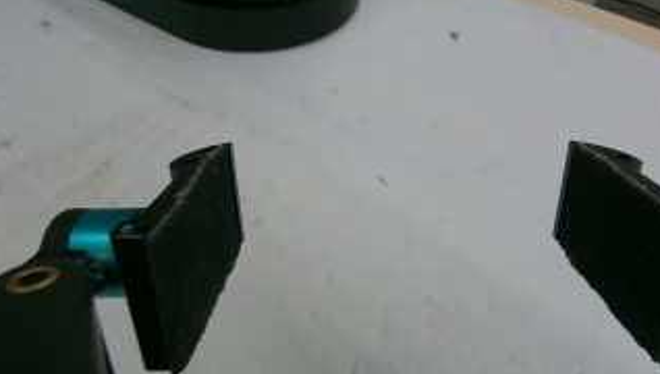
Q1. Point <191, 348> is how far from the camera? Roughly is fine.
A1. around 3 inches

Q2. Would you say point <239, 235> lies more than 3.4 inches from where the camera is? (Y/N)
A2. Y

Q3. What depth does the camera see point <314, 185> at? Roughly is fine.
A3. around 9 inches

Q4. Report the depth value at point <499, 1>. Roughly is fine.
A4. around 14 inches

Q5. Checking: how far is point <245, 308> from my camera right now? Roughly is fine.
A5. around 7 inches

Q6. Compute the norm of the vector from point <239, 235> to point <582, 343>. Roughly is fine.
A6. around 6 inches

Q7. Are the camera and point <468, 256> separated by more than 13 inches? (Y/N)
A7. N

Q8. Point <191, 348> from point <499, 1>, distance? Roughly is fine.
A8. around 14 inches

